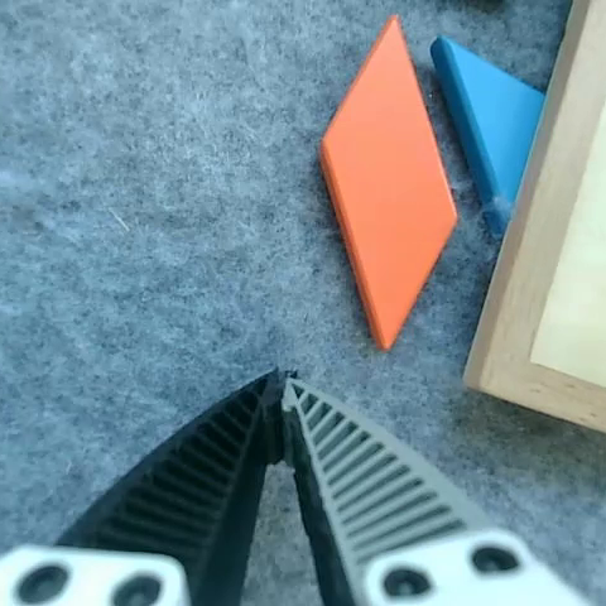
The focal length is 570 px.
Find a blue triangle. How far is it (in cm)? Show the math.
Position in the image: (491, 120)
Edges: (458, 140), (539, 112)
Size in the image = √((539 - 458)² + (140 - 112)²) = 86 px
True size ≈ 2.0 cm
Depth = focal length × true size / size in the image = 570 × 2.0 / 86 = 13.3 cm
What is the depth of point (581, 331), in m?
0.134
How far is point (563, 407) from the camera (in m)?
0.122
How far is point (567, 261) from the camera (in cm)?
13.4
